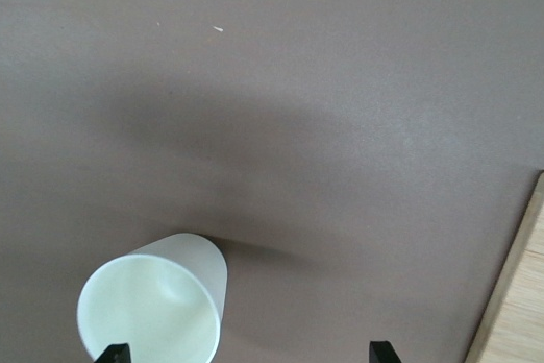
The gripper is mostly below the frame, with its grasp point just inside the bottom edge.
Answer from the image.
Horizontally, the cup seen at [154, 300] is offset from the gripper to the left.
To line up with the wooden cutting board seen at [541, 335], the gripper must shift right.
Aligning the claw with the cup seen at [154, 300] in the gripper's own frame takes 7.2 cm to the left and 2.2 cm down.
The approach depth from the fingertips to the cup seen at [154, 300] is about 11.2 cm.
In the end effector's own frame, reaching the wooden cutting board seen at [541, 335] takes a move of 18.7 cm to the right, 4.0 cm down and 9.4 cm forward.
